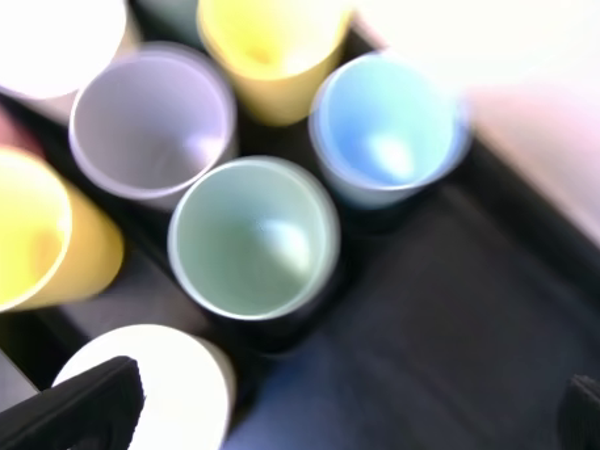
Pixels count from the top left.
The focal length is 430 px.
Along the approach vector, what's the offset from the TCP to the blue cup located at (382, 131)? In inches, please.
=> 7.2 inches
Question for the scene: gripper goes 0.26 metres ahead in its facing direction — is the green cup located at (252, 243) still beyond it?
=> no
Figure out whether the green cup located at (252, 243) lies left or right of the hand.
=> left
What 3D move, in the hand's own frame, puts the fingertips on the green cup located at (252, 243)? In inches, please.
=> left by 2.4 inches, then down by 1.9 inches, then forward by 5.9 inches
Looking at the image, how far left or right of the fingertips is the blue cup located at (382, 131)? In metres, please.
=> right by 0.017 metres
